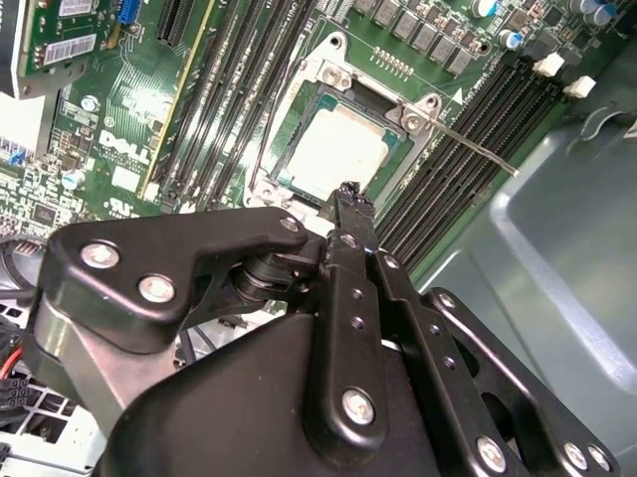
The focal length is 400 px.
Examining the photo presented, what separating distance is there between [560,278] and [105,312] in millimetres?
174

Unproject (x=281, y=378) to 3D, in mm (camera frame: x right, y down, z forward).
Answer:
(-6, 25, 69)

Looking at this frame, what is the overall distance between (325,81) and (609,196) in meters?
0.134

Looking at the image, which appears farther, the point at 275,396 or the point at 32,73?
the point at 32,73

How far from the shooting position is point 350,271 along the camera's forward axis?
0.346ft

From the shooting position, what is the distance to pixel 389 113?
0.197 metres

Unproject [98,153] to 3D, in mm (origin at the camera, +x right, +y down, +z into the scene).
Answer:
(-117, -44, 208)

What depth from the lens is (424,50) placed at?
17.8 cm

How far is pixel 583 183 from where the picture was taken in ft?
0.588

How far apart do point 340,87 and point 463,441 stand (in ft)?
0.534

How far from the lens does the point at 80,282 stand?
0.063 meters

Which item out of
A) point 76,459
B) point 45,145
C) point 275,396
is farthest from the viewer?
point 76,459

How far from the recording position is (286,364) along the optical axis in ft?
0.238

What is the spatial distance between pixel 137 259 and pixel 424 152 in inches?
6.75

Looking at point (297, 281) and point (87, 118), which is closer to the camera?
point (297, 281)

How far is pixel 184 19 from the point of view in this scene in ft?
0.560

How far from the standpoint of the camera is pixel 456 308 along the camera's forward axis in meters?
0.119

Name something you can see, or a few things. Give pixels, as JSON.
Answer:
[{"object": "thin silver wire lever", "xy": [478, 150]}]
